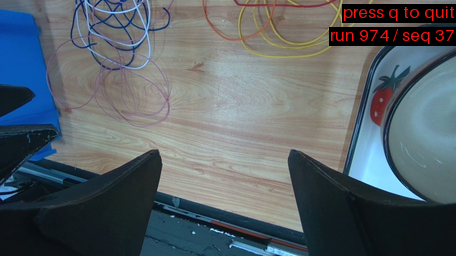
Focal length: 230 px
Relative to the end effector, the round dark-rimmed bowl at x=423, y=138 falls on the right.
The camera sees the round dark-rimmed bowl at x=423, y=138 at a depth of 21.0 centimeters.
